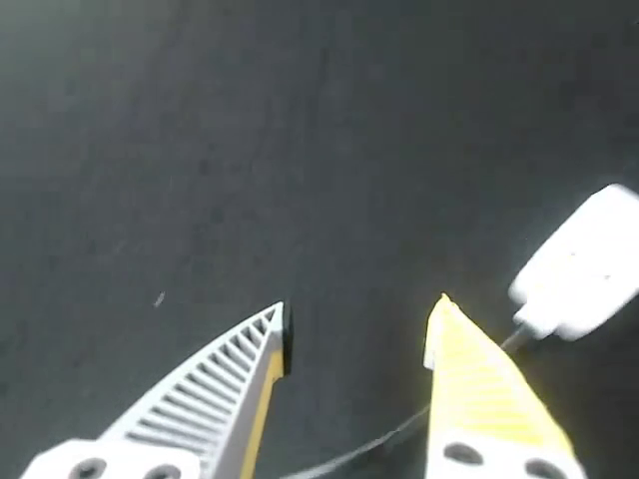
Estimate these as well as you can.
Query: I'm trying to figure out if the surface at (x=388, y=45) or the white single socket at (x=584, y=263) is closer to the camera. Which? Use a full sentence.
Result: In the depth comparison of the surface at (x=388, y=45) and the white single socket at (x=584, y=263), the closer one is the white single socket at (x=584, y=263).
Query: Depth to the surface at (x=79, y=310), please. Report lengths in inches. Use a full sentence.
Result: From the lens, the surface at (x=79, y=310) is about 7.9 in away.
Query: In terms of distance from the camera, does the surface at (x=252, y=272) exceed the surface at (x=220, y=135)? Reply YES or NO.
Result: NO
Query: Of the surface at (x=367, y=107) and the surface at (x=541, y=183), which one is farther from the camera? Use a full sentence.
Result: Depth comparison of the surface at (x=541, y=183) and the surface at (x=367, y=107): the farther is the surface at (x=367, y=107).
Query: Camera-to-surface at (x=232, y=215) range? Report lengths in inches. Use a full sentence.
Result: From where the picture was taken, the surface at (x=232, y=215) is about 8.2 in away.
